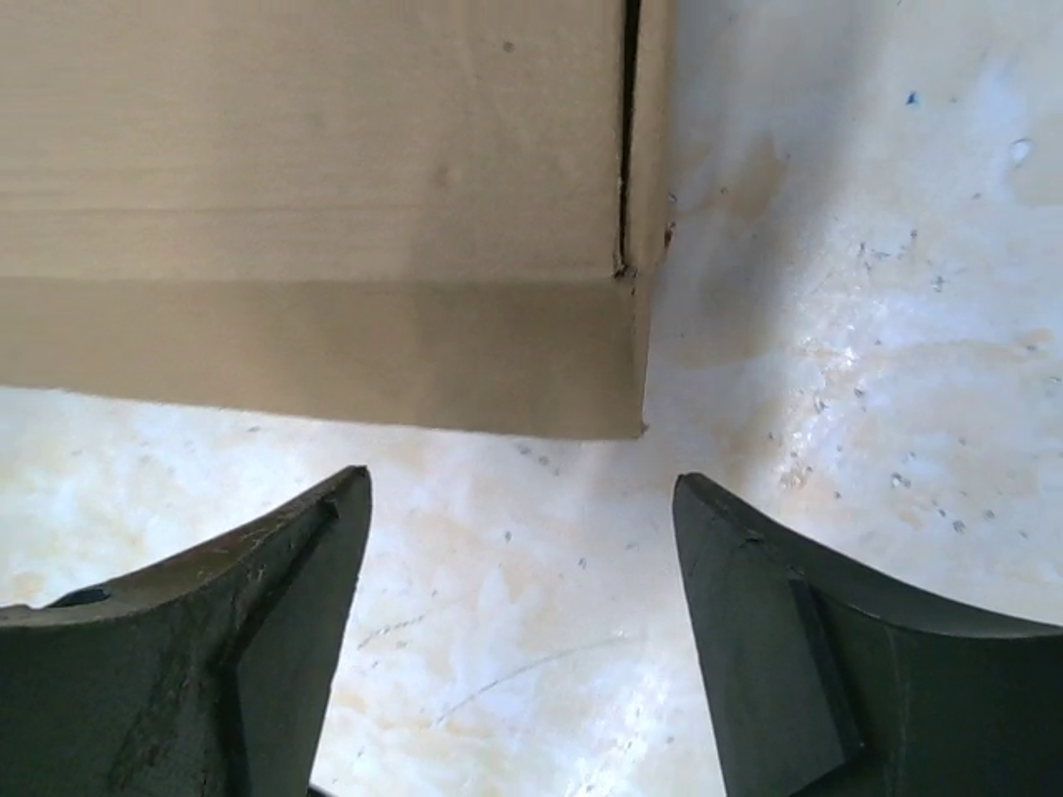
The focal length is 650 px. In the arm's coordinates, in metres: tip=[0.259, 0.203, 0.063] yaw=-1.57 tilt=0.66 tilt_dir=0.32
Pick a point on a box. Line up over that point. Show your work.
Box: at (377, 211)
Going straight down, the gripper lands at: (554, 434)
Gap right in the picture ≈ -0.020 m
Gap up in the picture ≈ 0.061 m
Picture right, in the arm's axes = (cos(yaw), sin(yaw)) = (cos(-1.57), sin(-1.57)) = (0.001, -1.000)
Picture up, in the arm's axes = (-sin(yaw), cos(yaw)) = (1.000, 0.001)
Move = gap right × picture right + gap up × picture up = -0.020 × (0.001, -1.000) + 0.061 × (1.000, 0.001) = (0.061, 0.020) m
Goal = tip + move = (0.259, 0.203) + (0.061, 0.020) = (0.320, 0.223) m
Distance to move = √(0.061² + 0.020²) = 0.064 m
Lined up to begin with (within 0.02 m)? 0.064 ≥ 0.02, so no
